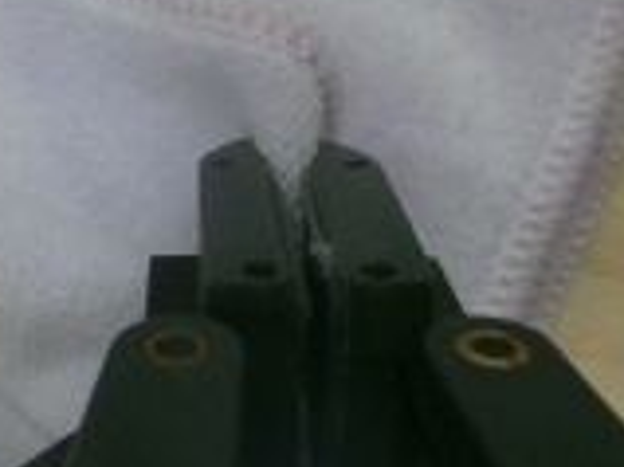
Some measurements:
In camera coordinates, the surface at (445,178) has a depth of 11.2 cm.
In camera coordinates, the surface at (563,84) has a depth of 11.3 cm.
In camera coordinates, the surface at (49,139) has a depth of 12.8 cm.
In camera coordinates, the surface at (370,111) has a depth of 12.2 cm.
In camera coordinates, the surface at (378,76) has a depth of 12.3 cm.
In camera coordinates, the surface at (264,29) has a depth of 12.6 cm.
